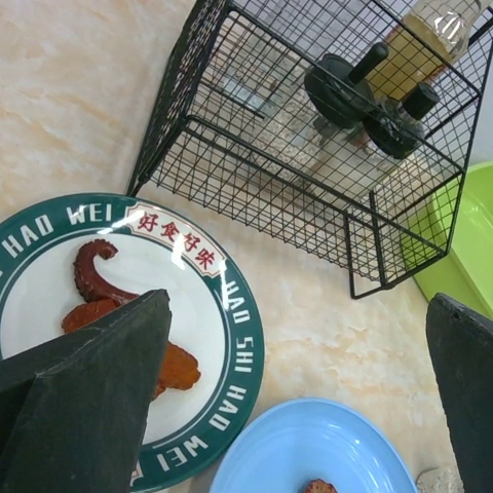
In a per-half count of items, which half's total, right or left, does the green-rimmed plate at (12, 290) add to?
left
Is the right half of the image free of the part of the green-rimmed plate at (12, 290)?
yes
